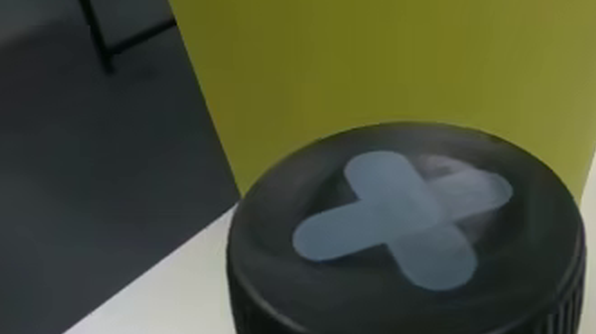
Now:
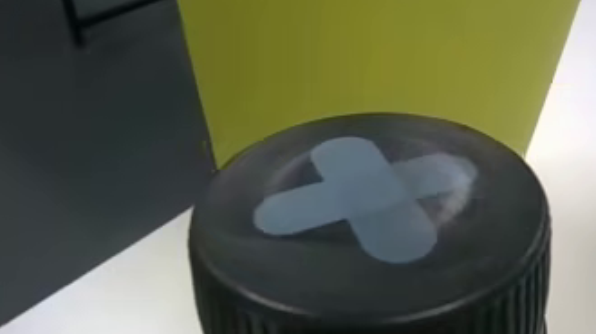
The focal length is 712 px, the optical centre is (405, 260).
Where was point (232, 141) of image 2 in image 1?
[243, 135]
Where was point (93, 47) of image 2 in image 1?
[122, 74]
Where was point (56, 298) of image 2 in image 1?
out of view
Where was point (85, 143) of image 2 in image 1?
[121, 170]
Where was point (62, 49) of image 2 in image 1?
[92, 79]
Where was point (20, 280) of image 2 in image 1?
[66, 315]
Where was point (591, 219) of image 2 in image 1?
out of view
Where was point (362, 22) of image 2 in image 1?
out of view
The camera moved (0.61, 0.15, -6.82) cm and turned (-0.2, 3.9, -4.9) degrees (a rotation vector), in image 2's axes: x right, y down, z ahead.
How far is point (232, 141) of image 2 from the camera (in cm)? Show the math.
Same point in image 1: (243, 135)
Lens distortion: small
Corrected for the turn = (243, 135) rotated by (0.2, -3.9, 4.9) degrees = (203, 114)
Disparity in x = 203 − 232 = -29 px
Pixels from centre = 203 − 405 = -202 px
Depth = (focal length × move right − pixels from centre × move ahead) ÷ disparity = (712 × 0.61 − (-202) × (-6.82)) ÷ (-29) = (434.32 − 1377.64) ÷ (-29) = -943.32 ÷ (-29) = 32.5 cm
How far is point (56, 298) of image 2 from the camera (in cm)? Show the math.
Same point in image 1: out of view, so can't triangulate
Depth ≈ 37.6 cm
